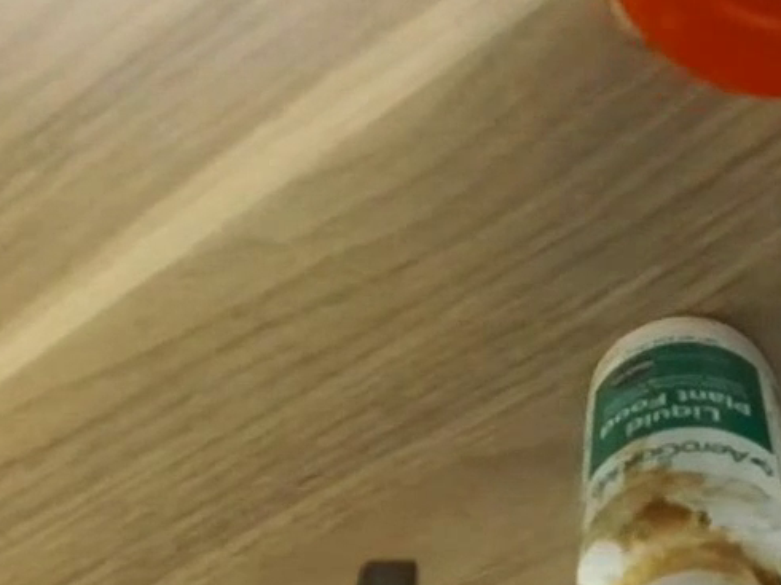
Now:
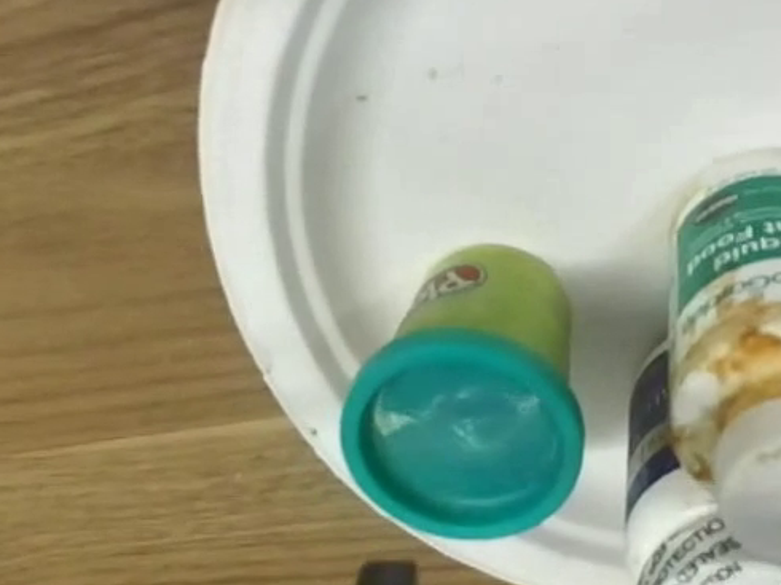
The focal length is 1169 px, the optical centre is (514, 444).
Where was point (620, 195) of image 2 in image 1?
out of view
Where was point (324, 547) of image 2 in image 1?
out of view
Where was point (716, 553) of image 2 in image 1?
out of view
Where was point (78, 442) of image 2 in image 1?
out of view
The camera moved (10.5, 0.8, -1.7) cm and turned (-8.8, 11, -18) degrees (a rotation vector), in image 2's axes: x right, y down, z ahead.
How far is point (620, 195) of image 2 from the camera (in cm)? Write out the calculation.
Same point in image 1: out of view, so can't triangulate
Depth ≈ 26.2 cm
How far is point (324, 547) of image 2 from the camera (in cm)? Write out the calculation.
Same point in image 1: out of view, so can't triangulate
Depth ≈ 33.9 cm
